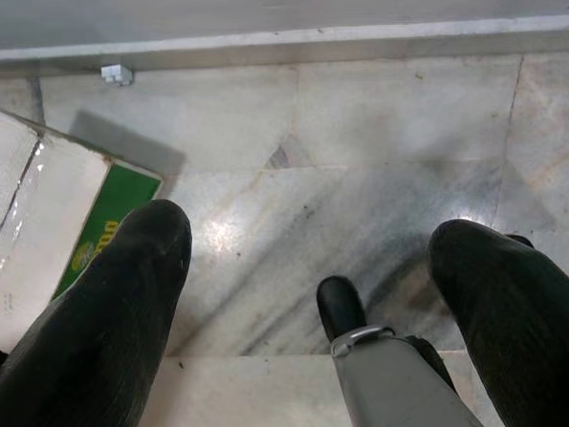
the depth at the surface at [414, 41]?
roughly 22.2 inches
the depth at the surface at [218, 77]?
roughly 25.5 inches
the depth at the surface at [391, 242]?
roughly 25.5 inches
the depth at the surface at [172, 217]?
roughly 3.6 inches
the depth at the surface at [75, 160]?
roughly 19.4 inches
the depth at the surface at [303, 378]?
roughly 26.3 inches
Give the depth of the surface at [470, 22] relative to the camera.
roughly 20.9 inches
